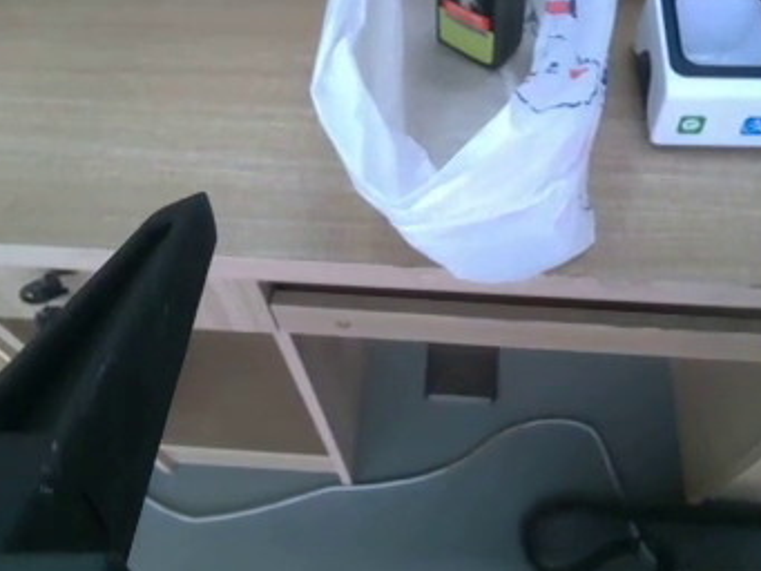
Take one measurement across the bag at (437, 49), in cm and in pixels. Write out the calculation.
Actual size ≈ 17.9 cm
Edge pixels: (319, 38), (608, 67)
Size in pixels = √((608 − 319)² + (67 − 38)²) = 290 px
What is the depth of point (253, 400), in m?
1.052
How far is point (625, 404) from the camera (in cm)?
116.9
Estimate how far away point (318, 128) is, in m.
0.544
